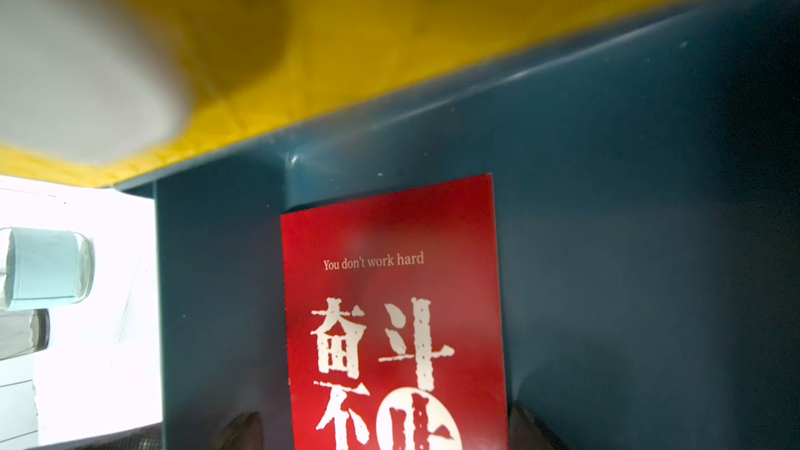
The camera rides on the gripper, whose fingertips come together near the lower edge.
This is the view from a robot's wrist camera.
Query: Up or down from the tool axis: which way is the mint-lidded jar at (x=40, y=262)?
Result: Down.
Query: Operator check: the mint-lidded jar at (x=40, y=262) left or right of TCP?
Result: Left.
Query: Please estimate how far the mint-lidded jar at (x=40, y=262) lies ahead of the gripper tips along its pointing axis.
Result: 204 mm.
